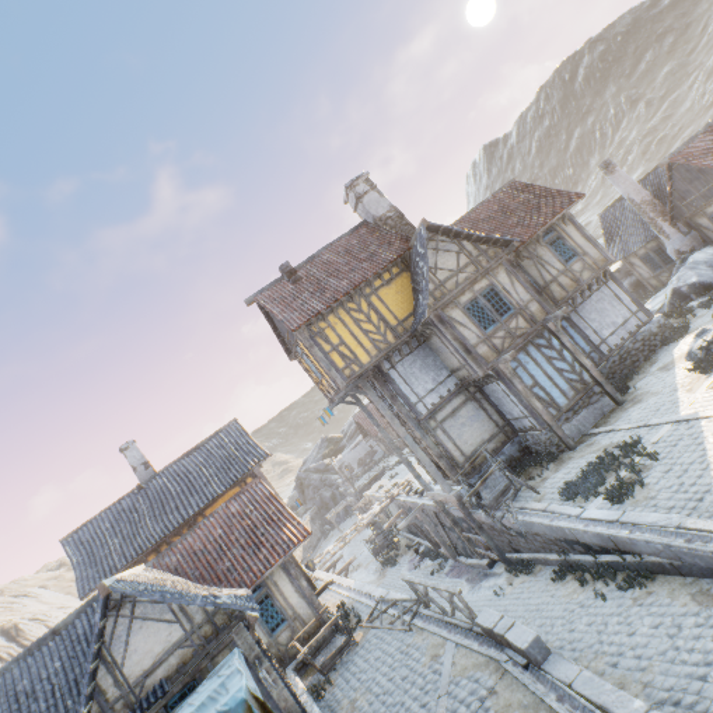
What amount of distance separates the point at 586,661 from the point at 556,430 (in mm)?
8209

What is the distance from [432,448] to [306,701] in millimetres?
9390

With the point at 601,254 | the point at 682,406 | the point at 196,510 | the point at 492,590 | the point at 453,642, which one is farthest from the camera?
the point at 196,510

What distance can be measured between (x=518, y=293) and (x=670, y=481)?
886 centimetres

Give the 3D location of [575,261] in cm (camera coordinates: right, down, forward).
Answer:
(940, -418, 1982)

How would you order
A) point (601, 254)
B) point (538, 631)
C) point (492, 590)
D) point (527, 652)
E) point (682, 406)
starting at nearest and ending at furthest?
1. point (527, 652)
2. point (538, 631)
3. point (682, 406)
4. point (492, 590)
5. point (601, 254)

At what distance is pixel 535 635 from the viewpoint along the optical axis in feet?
28.6

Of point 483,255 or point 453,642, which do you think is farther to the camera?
point 483,255

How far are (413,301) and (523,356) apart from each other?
487 cm

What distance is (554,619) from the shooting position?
12073mm

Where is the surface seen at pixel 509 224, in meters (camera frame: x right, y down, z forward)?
(6.86, -6.02, 20.52)

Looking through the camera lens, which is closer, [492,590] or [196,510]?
[492,590]

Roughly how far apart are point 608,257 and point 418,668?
17537 millimetres

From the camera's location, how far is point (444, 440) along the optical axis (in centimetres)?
1866

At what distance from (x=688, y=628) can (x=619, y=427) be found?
8.01 metres

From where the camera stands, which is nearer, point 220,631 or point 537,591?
point 220,631

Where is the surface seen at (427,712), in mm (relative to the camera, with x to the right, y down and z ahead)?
(1467, 7476, 9839)

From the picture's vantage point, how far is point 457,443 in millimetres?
18724

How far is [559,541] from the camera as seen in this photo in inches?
544

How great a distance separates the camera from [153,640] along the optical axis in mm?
11429

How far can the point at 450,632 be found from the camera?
11850mm

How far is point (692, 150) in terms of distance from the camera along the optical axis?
22736 millimetres

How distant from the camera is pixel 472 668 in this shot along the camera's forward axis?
10.1m
